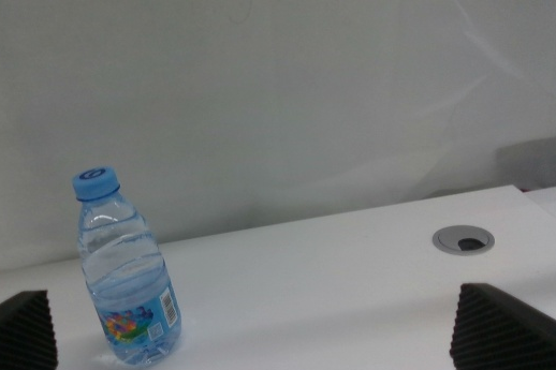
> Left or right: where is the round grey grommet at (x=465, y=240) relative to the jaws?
right
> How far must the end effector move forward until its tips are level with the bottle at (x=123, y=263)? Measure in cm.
around 22.8 cm
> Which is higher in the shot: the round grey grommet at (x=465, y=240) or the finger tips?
the round grey grommet at (x=465, y=240)
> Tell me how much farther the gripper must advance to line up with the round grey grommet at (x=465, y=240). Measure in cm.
around 34.6 cm
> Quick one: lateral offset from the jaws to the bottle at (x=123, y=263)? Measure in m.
left 0.093 m
